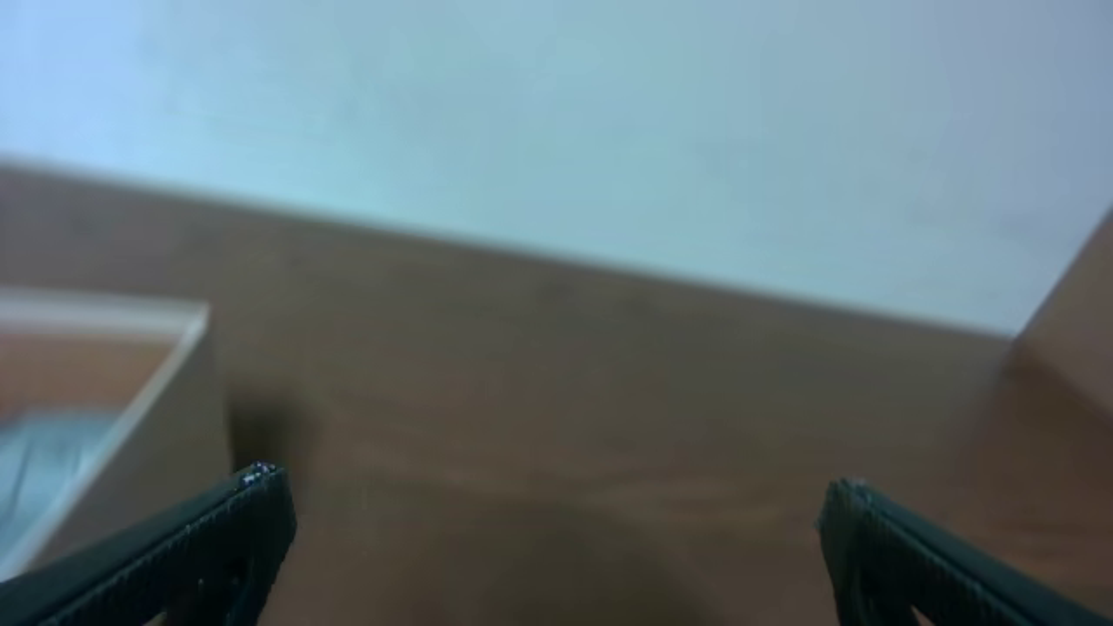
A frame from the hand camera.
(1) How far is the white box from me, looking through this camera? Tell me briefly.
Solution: About 10.5in from the camera.
